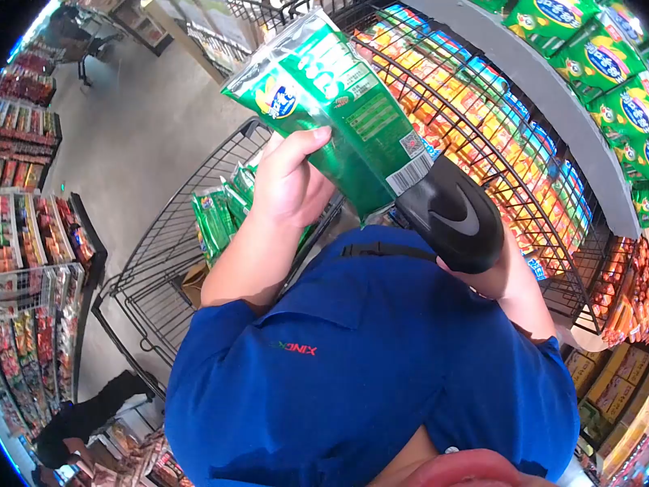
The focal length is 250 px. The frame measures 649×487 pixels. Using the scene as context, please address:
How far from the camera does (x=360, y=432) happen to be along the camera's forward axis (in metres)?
0.126

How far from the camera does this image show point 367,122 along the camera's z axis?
0.595 feet

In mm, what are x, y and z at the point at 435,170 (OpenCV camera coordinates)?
(92, -62, 187)

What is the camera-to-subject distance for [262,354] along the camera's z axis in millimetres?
187

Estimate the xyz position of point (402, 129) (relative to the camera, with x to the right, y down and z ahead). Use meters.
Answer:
(0.065, -0.098, 0.188)

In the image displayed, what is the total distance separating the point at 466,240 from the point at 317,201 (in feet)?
0.466

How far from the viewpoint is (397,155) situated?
20.3 cm

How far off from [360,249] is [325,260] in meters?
0.050

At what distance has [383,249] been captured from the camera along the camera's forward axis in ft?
1.075

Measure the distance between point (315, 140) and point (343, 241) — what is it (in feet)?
0.695

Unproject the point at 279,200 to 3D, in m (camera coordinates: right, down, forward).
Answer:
(-0.039, -0.037, 0.212)

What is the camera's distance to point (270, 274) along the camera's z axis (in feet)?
0.934

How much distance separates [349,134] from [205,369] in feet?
0.751

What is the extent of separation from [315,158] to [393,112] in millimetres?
81

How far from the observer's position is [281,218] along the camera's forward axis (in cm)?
23.4

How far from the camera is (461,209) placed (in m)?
0.174

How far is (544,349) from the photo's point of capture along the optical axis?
0.641ft
